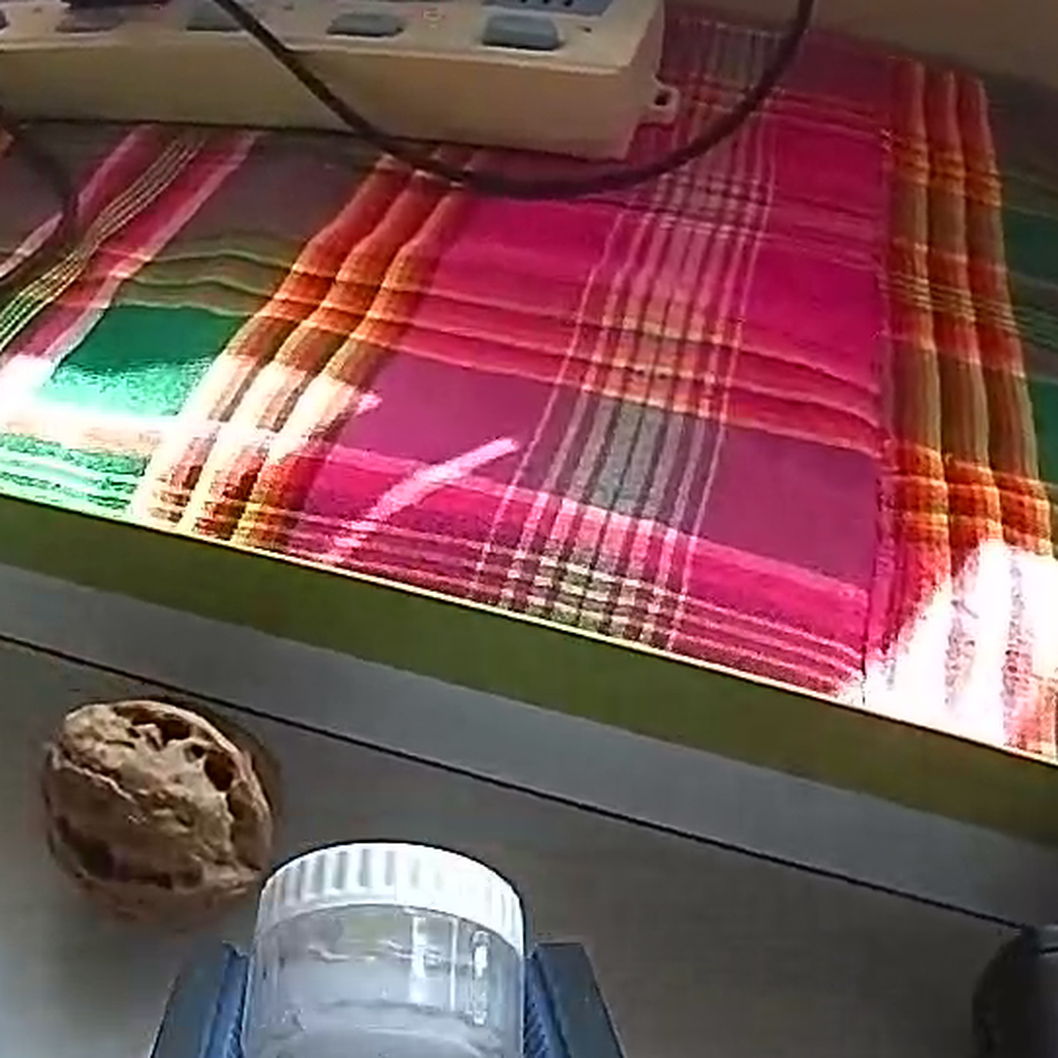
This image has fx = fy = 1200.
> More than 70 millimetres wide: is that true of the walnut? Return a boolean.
False
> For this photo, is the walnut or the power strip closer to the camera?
walnut
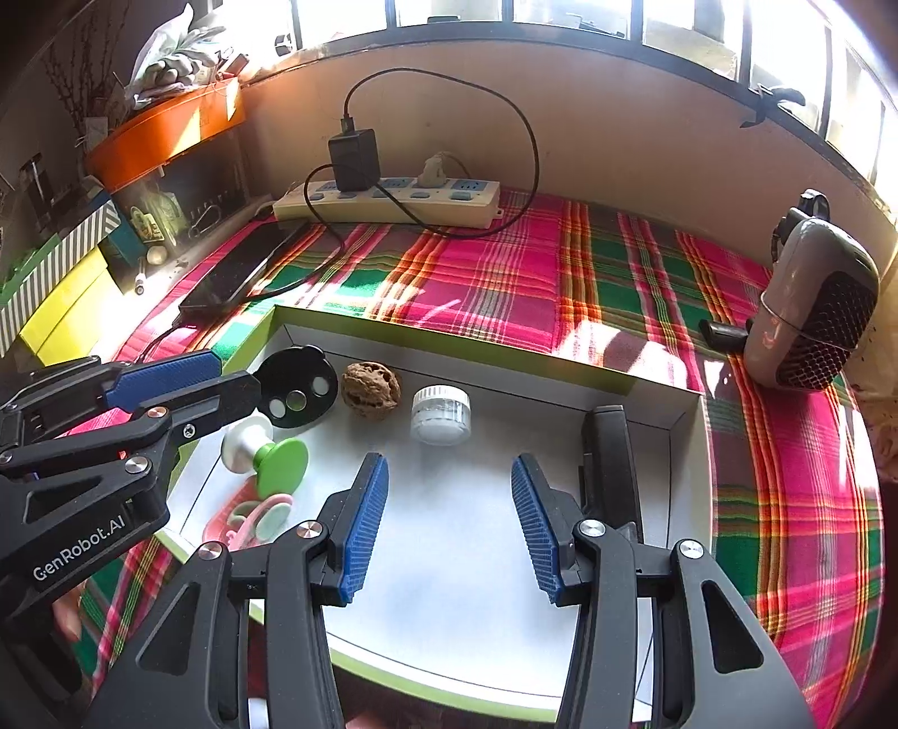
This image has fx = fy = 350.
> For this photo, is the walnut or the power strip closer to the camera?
walnut
